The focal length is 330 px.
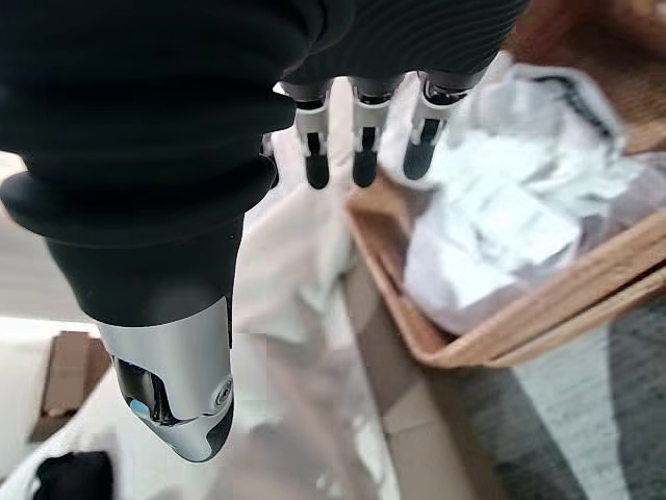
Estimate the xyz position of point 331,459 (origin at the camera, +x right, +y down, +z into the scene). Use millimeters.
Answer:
(13, 204, 347)

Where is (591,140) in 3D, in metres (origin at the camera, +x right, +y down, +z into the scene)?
(0.266, -0.121, 0.322)

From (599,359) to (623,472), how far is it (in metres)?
0.134

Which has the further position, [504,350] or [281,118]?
[504,350]

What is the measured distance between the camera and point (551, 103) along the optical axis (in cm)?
33.3

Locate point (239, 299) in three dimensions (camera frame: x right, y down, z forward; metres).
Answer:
(-0.100, 0.044, 0.417)

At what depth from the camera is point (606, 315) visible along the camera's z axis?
38.2cm

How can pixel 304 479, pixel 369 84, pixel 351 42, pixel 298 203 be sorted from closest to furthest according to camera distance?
pixel 351 42
pixel 369 84
pixel 304 479
pixel 298 203

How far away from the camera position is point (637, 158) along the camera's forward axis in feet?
1.134

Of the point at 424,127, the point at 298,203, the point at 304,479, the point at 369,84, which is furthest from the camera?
the point at 298,203

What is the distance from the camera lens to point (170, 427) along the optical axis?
0.075m

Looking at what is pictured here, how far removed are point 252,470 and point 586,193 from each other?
0.427 m

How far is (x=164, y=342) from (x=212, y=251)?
20 mm

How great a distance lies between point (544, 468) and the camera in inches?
17.63

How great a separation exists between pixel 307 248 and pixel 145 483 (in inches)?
12.83

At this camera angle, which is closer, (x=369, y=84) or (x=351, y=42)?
(x=351, y=42)

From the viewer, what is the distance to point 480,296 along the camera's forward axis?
1.229ft

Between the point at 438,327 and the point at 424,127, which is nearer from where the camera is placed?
the point at 424,127

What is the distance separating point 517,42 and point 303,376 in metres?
0.469

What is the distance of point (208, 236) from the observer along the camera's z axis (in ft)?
0.192

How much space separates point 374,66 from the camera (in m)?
0.097

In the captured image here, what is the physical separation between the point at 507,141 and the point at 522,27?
0.151 m

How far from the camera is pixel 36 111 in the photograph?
4.1 cm
